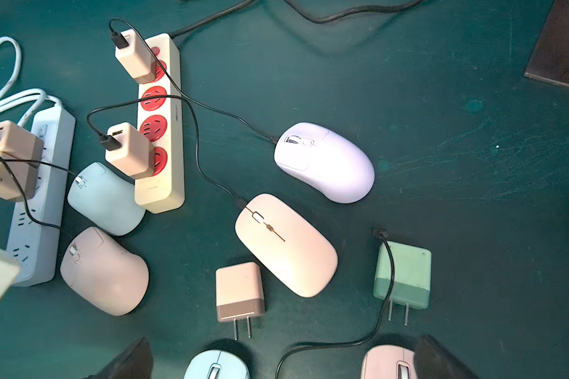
As a diptych made by cutting this image in two, which panel omits the beige power strip near x=159, y=193, left or right?
a. right
b. left

a. right

Looking at a transparency of this image from the side where it reads correctly, is the white power strip near x=32, y=242 to the left or right?
a. right
b. left

b. left

To keep the small black plug near x=118, y=38 in view, which half of the photo should you cover, the right or left?
a. left
b. right

b. right

Cutting a strip off one side of this photo to lose the beige power strip near x=159, y=193 but keep the white power strip near x=32, y=242, which side should I cut, left or right?
a. right
b. left

a. right

